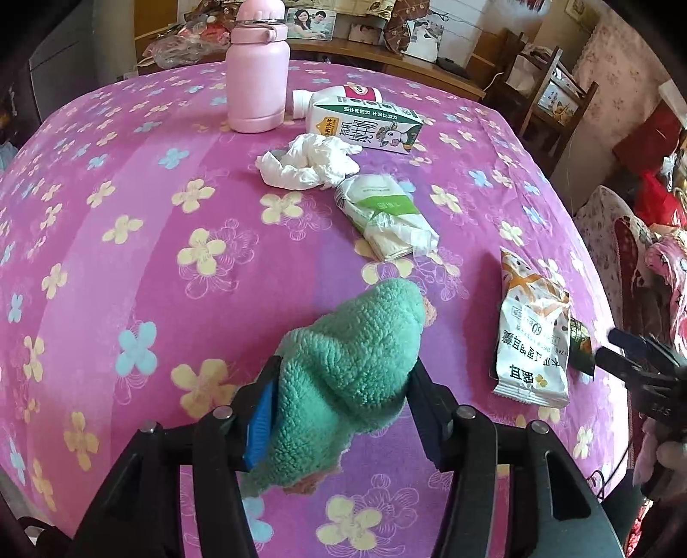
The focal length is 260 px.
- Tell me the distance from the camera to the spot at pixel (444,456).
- 2.5 in
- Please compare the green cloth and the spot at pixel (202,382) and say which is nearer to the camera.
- The green cloth
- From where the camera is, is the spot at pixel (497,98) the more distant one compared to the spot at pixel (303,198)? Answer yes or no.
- Yes
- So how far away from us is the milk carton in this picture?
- 9.0 in
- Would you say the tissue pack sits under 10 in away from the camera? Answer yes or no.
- Yes
